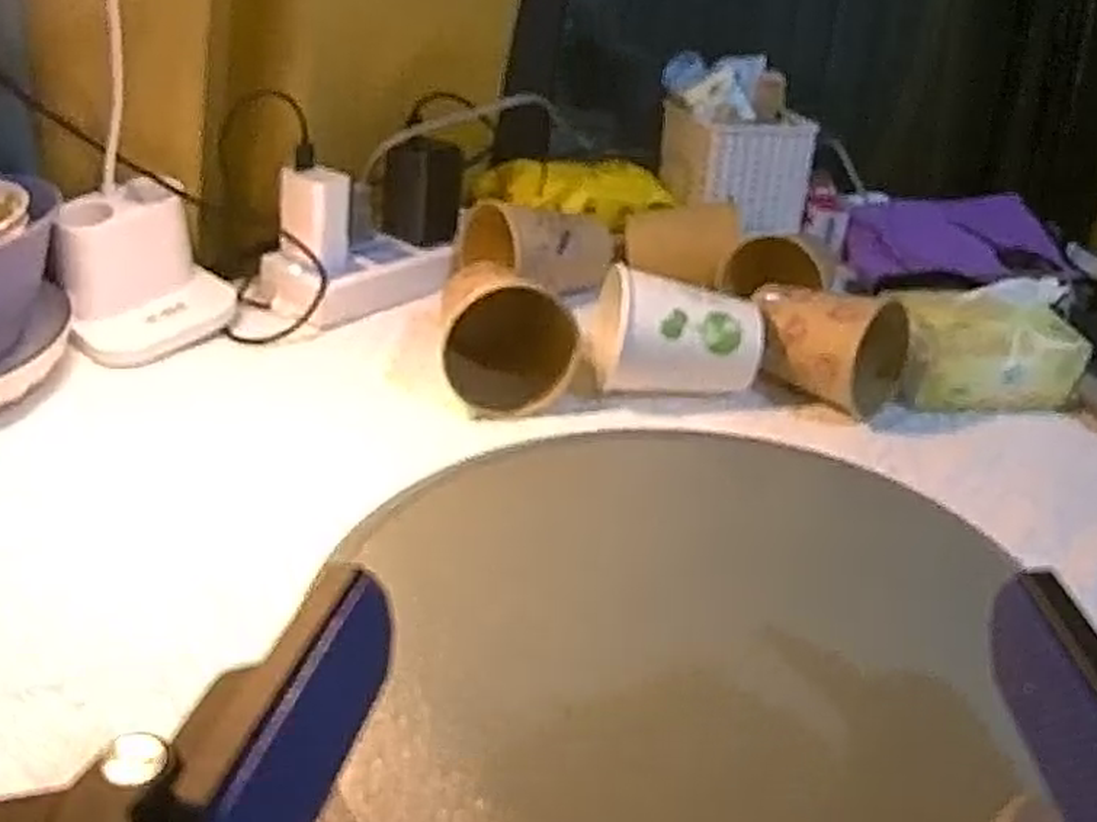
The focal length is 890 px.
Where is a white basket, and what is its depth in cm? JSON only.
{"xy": [759, 167], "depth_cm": 66.7}
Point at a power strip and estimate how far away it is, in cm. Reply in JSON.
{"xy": [387, 272], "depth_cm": 54.0}
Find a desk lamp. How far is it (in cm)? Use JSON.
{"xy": [137, 285], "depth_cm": 45.3}
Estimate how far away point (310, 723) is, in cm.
8.8
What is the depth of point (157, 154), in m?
0.464
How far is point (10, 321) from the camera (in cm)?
36.8
